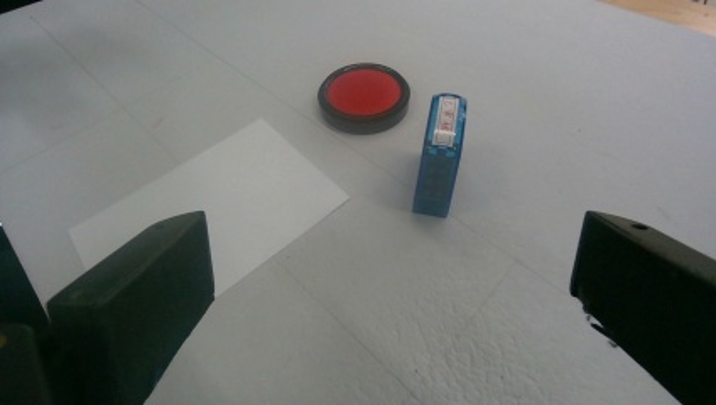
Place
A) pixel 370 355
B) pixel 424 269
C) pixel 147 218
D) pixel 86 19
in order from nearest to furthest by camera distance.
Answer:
pixel 370 355, pixel 424 269, pixel 147 218, pixel 86 19

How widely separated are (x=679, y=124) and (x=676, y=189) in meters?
0.07

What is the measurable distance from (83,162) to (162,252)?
25.7cm

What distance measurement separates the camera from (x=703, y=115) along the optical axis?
0.849ft

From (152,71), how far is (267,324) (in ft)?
0.86

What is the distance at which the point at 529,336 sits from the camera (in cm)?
17.9

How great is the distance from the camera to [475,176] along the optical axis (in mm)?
238

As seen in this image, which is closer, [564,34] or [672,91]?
[672,91]

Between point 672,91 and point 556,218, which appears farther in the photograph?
point 672,91

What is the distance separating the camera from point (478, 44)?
322 mm

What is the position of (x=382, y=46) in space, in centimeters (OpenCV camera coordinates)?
(2.3, -14.2, 32.9)

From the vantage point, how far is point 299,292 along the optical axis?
200 mm

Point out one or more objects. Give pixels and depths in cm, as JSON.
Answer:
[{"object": "small blue stamp", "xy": [439, 154], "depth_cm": 18.3}]

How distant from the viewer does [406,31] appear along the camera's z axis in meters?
0.34

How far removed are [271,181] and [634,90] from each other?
0.920 ft

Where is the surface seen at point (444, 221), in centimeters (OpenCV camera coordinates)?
(5.3, 1.1, 22.0)

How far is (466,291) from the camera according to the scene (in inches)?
7.65

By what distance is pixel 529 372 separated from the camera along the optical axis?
0.17 metres
